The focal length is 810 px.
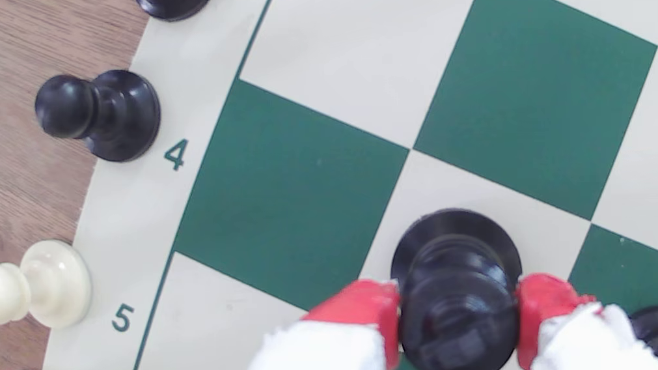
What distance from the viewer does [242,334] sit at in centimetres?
15.7

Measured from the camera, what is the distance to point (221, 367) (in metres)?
0.16

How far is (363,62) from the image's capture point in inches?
5.94

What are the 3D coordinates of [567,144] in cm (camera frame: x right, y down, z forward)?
(4.5, -0.7, 14.6)

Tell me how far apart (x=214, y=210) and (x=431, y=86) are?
1.91 inches

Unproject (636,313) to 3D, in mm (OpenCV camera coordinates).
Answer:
(58, 25, 143)

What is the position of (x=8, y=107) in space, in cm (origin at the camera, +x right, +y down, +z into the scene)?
(-7.3, -1.6, 16.3)

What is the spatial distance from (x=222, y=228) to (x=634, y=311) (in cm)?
8.2

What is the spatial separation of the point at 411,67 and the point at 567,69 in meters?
0.03

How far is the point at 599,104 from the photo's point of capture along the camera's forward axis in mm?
145

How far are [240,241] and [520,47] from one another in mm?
65

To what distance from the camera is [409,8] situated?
0.15 metres

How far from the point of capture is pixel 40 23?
0.16 m

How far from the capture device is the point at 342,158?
0.15 meters

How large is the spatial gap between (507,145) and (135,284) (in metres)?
0.08

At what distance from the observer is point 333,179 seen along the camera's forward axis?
0.15 metres

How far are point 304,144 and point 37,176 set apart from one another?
6.1 centimetres

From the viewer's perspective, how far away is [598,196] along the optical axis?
146 millimetres
